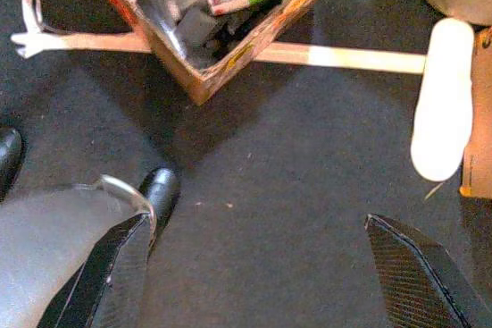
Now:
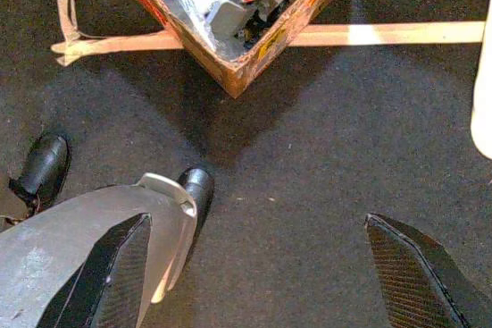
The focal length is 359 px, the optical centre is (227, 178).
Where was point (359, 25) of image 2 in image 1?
[319, 47]
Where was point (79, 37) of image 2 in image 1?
[43, 30]
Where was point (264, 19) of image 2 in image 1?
[232, 32]
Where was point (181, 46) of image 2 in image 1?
[149, 49]
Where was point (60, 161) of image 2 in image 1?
[13, 155]
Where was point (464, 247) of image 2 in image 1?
hidden
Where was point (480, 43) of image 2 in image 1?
[421, 74]
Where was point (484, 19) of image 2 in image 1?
[425, 54]
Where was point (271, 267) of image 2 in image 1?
[226, 271]
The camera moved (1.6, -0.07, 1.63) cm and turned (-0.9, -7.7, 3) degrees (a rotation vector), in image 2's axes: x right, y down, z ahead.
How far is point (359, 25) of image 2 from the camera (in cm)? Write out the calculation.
Same point in image 1: (319, 47)
Lens distortion: small
Corrected for the turn = (319, 47) rotated by (0.9, 7.7, -3) degrees = (366, 28)
Disparity in x = 366 - 359 = 7 px, too small to triangulate
Depth ≈ 61.4 cm
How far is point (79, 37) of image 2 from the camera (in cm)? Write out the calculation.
Same point in image 1: (43, 30)
Lens distortion: small
Corrected for the turn = (43, 30) rotated by (0.9, 7.7, -3) degrees = (92, 40)
Disparity in x = 92 - 79 = 13 px
Pixels from centre = 92 - 227 = -135 px
Depth = (focal length * move right - pixels from centre * move ahead) / disparity = (359 * 1.6 - (-135) * 1.63) / 13 = (574.4 - (-220.05)) / 13 = 794.45 / 13 = 61.1 cm
